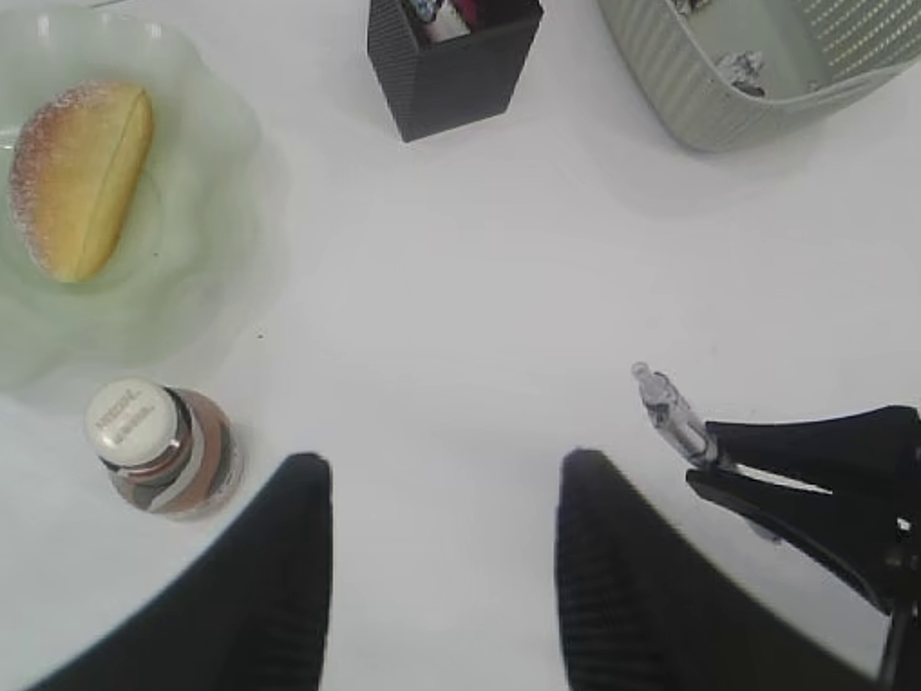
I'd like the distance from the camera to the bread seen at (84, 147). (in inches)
18.6 in
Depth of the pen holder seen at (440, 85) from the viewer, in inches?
19.8 in
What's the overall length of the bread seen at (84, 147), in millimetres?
107 mm
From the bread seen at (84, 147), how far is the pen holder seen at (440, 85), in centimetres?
19.5 cm
